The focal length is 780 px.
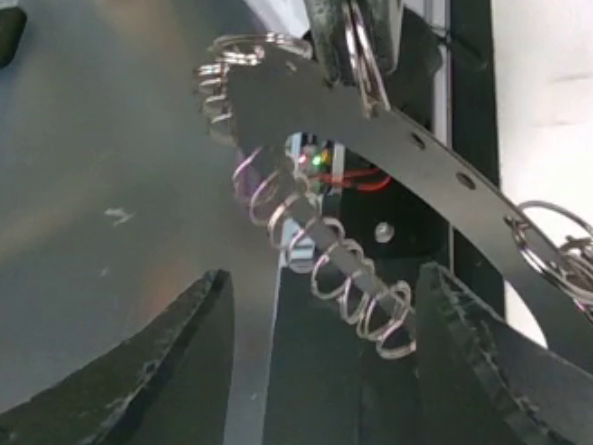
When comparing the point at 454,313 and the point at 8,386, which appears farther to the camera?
the point at 8,386

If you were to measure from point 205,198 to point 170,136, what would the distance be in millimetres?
79

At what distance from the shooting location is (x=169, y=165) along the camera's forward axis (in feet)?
2.224

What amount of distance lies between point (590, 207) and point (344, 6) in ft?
1.478

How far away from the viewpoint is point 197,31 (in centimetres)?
74.3

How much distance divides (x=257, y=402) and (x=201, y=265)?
0.406 ft

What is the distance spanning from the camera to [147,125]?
2.318 ft

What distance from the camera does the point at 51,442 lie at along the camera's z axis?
0.236ft

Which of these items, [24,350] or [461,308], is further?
[24,350]

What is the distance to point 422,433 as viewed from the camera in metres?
0.507

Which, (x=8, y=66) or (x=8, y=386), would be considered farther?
(x=8, y=66)

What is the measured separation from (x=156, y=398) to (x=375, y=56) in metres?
0.082

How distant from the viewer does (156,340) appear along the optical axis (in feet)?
0.341

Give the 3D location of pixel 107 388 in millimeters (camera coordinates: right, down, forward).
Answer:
(-21, 19, 90)

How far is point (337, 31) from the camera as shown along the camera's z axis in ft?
0.458

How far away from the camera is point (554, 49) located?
1.998 ft

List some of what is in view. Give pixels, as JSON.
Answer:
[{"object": "keyring", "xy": [367, 75]}]

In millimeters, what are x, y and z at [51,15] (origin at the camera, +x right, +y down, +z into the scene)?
(-258, -219, 825)
